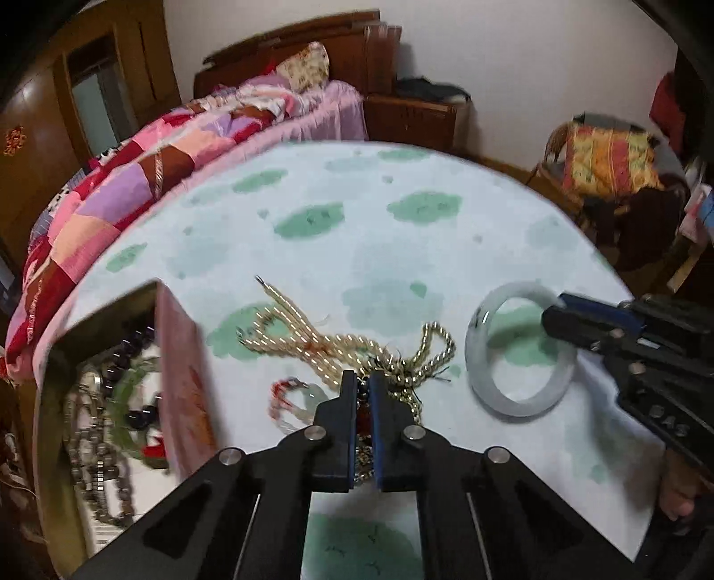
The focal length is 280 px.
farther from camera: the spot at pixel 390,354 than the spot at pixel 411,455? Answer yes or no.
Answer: yes
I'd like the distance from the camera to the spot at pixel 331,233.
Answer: About 22.7 cm.
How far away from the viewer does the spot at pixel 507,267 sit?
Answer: Approximately 19.0 cm.
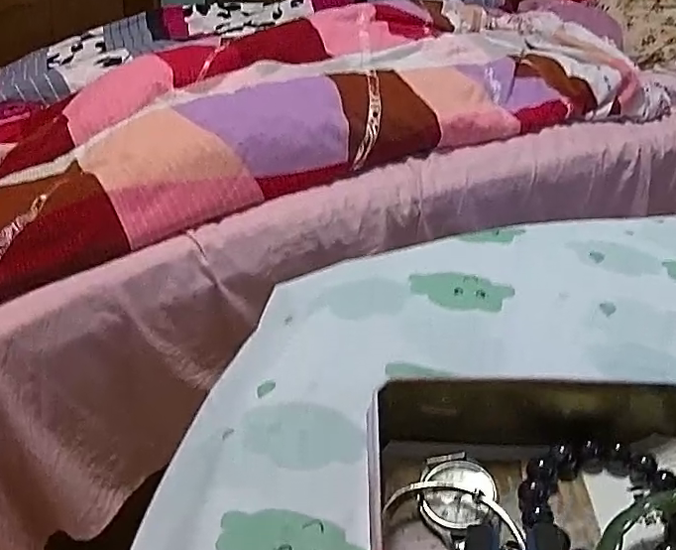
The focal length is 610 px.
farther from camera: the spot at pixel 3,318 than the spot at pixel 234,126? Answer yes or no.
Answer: no
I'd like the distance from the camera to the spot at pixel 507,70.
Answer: About 123.4 cm.
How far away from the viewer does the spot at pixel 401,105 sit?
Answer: Approximately 102.6 cm.
